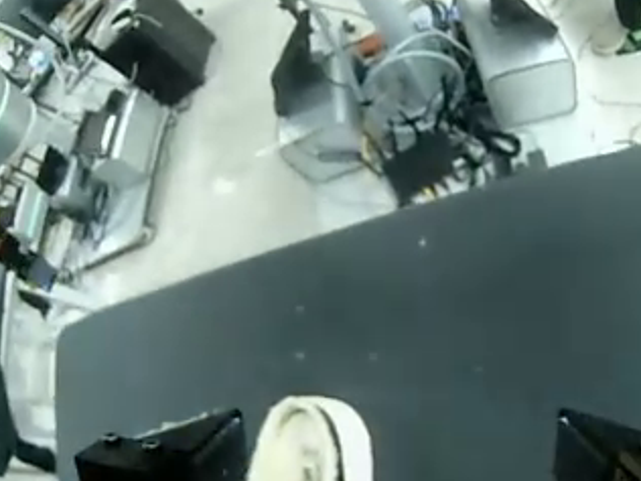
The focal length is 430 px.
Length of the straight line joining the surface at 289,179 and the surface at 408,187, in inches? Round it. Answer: 20
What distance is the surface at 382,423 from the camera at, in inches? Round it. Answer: 12
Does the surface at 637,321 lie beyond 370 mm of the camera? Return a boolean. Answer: False
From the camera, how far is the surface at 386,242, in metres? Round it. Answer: 0.36
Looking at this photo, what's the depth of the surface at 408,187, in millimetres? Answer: 1105
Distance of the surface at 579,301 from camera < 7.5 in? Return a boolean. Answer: False
